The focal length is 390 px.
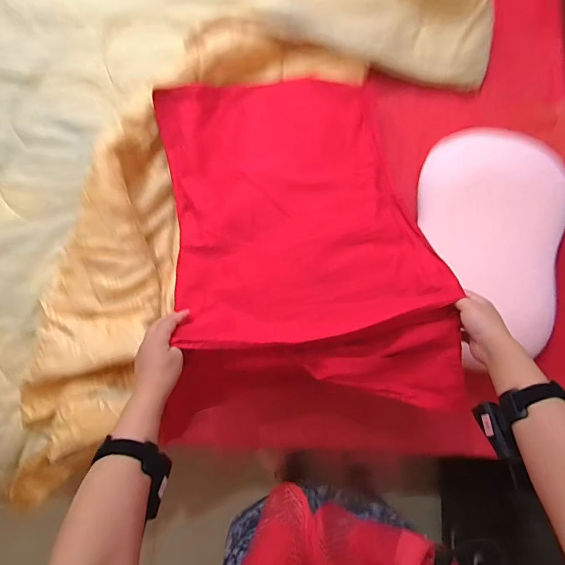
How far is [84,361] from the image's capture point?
730mm

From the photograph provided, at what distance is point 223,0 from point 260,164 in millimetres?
565

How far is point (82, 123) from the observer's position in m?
0.961

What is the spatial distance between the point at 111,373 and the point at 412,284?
56.6 centimetres

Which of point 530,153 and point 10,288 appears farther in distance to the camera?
point 10,288

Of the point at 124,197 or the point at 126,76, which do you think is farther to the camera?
the point at 126,76

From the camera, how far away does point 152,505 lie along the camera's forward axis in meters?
0.470

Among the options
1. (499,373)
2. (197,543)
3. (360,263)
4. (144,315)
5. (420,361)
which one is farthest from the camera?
(197,543)

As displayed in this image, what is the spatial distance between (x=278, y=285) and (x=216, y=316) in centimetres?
11.8

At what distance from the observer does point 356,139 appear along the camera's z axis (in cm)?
79.9

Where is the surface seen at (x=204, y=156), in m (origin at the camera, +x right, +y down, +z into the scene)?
(-0.162, -0.265, 0.813)

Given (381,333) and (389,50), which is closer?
(381,333)

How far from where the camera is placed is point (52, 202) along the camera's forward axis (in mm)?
998

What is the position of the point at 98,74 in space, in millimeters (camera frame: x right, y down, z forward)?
(-457, -517, 965)

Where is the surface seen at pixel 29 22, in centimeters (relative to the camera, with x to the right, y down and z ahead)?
(-63.3, -65.1, 97.1)

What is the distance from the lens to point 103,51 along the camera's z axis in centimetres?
96.4

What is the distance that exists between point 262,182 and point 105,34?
0.622 m

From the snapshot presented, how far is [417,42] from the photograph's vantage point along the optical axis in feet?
2.991

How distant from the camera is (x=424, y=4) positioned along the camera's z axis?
904mm

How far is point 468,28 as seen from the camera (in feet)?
2.949

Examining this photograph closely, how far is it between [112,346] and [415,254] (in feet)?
1.886

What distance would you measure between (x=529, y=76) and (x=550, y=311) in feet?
1.928

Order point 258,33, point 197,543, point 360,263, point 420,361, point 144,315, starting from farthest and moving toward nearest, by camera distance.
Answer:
point 197,543, point 258,33, point 144,315, point 360,263, point 420,361
